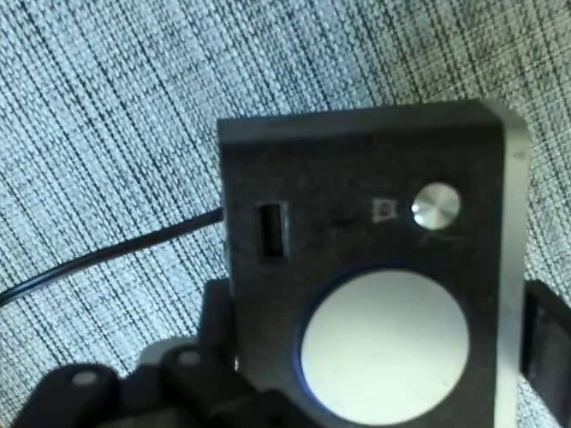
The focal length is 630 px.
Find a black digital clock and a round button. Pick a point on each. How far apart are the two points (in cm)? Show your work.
Black digital clock: at (363, 243), depth ≈ 13.8 cm
Round button: at (385, 351), depth ≈ 14.3 cm
Offset across the image ≈ 2.5 cm
Depth offset = 14.3 - 13.8 = 0.5 cm
Straight-line distance = sqrt(offset across the image^2 + depth offset^2) = sqrt(2.5^2 + 0.5^2) = 2.5 cm
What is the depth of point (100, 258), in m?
0.232
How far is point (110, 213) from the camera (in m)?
0.228
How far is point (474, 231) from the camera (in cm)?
13.7
